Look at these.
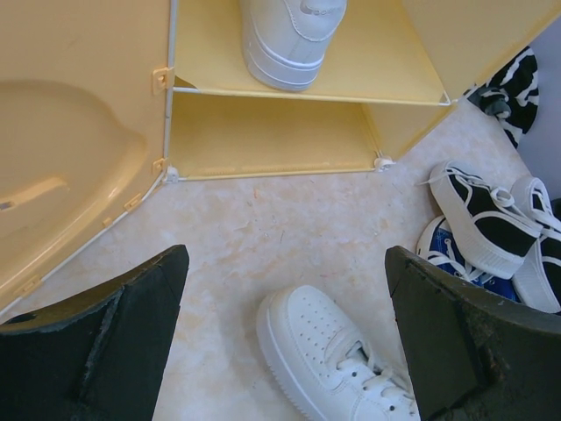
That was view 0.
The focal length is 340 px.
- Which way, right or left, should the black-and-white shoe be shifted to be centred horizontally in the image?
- left
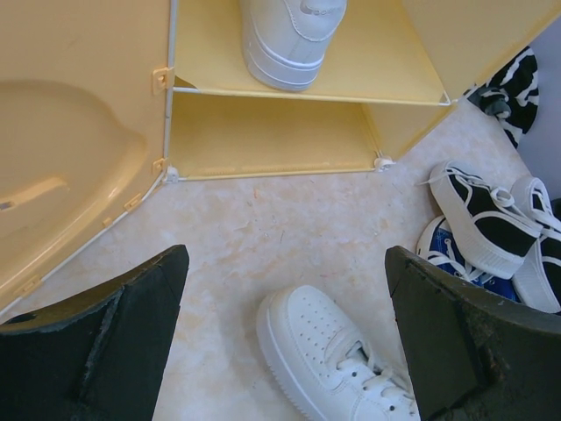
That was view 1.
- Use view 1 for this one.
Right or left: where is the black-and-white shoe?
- right
